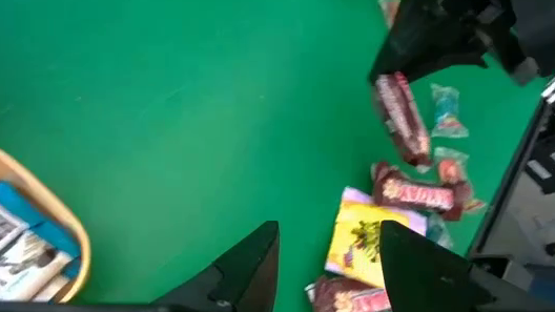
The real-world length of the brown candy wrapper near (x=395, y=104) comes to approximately 82 mm.
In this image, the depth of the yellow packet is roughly 269 mm.
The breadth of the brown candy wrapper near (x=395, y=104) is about 28 mm.
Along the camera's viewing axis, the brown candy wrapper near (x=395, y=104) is 259 mm out.
